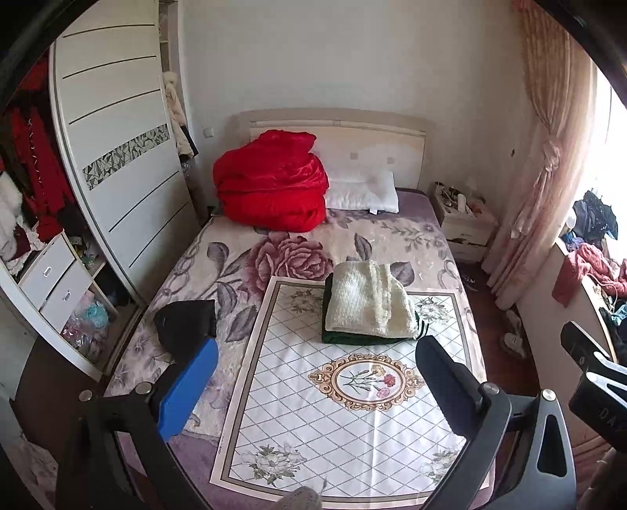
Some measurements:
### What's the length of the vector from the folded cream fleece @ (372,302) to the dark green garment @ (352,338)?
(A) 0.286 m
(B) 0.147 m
B

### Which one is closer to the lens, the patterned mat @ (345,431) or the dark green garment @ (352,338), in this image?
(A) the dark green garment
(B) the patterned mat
B

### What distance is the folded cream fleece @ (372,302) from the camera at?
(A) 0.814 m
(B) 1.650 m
A

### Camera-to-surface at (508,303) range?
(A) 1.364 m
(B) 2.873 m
A

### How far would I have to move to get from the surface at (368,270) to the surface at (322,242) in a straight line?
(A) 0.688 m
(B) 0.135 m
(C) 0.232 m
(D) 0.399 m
D

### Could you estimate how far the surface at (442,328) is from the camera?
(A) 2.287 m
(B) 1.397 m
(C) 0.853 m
C

